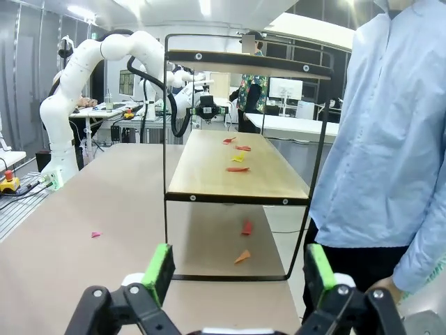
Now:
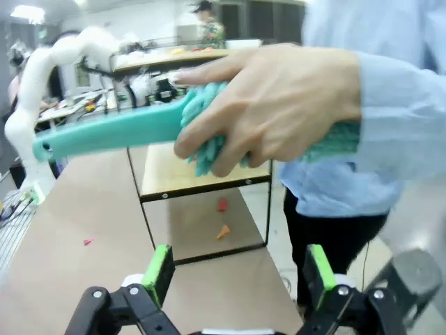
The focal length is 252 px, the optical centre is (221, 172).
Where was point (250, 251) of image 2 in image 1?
[269, 282]
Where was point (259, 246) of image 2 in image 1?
[280, 279]
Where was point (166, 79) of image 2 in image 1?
[210, 96]
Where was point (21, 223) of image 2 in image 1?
[33, 204]
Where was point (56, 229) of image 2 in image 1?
[66, 215]
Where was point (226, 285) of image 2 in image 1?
[237, 311]
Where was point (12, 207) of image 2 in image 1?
[28, 186]
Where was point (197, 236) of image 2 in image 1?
[215, 255]
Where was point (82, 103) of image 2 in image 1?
[121, 109]
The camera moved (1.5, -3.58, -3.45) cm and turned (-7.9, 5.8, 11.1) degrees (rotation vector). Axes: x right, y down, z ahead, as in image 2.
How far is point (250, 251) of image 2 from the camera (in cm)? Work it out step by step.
Match in image 1: (269, 282)
Lens distortion: too large to triangulate
Depth ≈ 45.8 cm
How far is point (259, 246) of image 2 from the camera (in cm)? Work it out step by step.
Match in image 1: (280, 279)
Lens distortion: too large to triangulate
Depth ≈ 46.2 cm
